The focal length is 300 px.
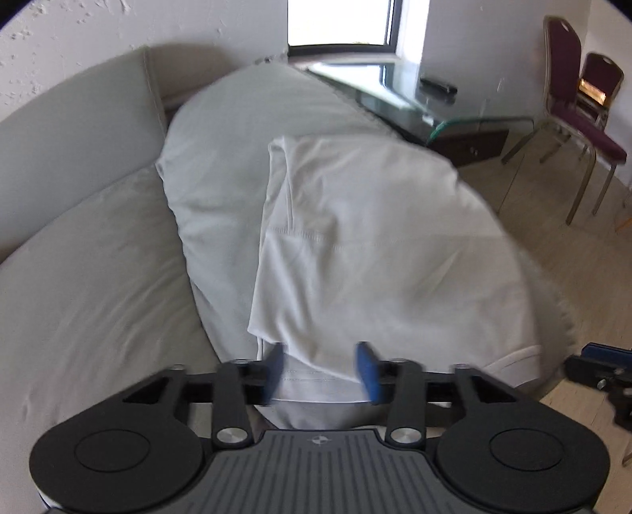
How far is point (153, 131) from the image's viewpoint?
448mm

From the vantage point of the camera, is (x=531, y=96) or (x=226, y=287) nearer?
(x=226, y=287)

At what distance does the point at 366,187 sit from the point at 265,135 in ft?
0.520

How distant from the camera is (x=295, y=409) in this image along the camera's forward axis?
0.670 ft

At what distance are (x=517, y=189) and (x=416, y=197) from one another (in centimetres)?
115.1

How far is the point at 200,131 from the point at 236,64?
0.308 meters

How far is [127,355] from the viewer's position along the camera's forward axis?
225 millimetres

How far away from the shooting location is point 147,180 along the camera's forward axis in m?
0.433

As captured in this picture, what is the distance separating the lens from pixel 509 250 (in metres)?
0.217

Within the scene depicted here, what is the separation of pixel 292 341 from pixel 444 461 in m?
0.183

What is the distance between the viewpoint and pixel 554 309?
0.690ft

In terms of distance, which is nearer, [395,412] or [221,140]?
[395,412]

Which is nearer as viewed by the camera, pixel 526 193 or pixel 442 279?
pixel 442 279

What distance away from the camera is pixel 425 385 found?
0.257 ft

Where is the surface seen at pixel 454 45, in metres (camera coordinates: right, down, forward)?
(0.457, -0.728, 0.730)

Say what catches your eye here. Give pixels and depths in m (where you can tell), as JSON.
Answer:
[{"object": "white garment", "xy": [375, 245], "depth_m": 0.236}, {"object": "light grey sofa armrest", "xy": [244, 129], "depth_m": 0.363}, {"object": "sofa seat cushion", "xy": [88, 277], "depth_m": 0.296}, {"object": "backrest", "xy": [72, 129]}]

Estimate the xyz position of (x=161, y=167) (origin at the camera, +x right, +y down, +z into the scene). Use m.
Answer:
(-0.270, -0.160, 0.450)

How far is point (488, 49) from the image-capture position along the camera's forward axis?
2.592ft
